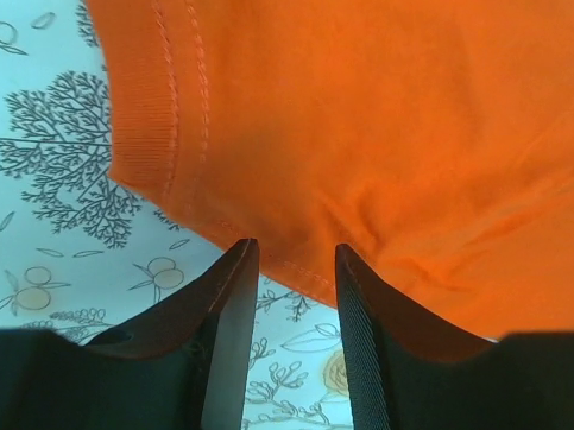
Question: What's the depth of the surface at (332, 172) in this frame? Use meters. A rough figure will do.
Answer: about 0.16 m

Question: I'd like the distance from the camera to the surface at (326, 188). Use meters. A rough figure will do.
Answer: about 0.16 m

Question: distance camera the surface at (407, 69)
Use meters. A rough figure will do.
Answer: about 0.14 m

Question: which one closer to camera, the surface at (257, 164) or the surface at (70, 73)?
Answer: the surface at (70, 73)

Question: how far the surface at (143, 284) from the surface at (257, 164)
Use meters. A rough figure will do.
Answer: about 0.06 m

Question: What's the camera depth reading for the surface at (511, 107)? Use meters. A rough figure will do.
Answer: about 0.15 m

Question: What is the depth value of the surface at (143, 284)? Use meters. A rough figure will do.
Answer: about 0.17 m

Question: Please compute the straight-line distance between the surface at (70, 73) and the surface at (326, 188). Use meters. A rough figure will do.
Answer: about 0.09 m

